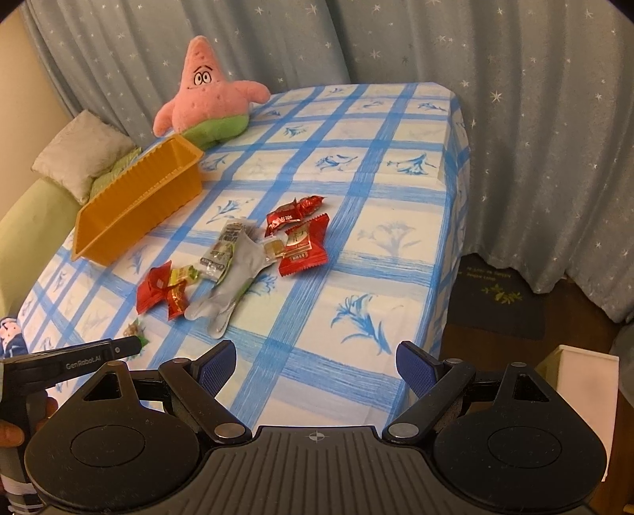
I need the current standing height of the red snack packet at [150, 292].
0.9in
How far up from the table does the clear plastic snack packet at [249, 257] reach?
1.0in
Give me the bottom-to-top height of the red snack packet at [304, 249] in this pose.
1.2in
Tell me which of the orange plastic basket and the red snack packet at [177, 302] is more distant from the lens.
the orange plastic basket
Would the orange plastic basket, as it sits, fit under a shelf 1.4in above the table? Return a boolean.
false
